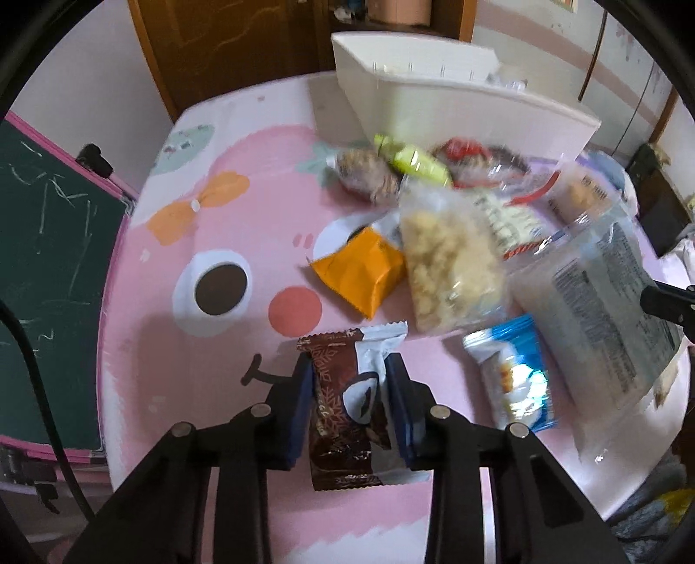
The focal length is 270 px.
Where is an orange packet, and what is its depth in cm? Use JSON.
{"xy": [365, 271], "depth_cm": 15.1}
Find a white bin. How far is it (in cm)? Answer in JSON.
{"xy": [421, 90], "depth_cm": 15.5}
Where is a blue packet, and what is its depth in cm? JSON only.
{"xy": [505, 351], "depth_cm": 12.4}
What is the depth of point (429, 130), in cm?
19.5
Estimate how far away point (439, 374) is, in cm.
14.2
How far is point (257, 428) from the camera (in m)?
0.070
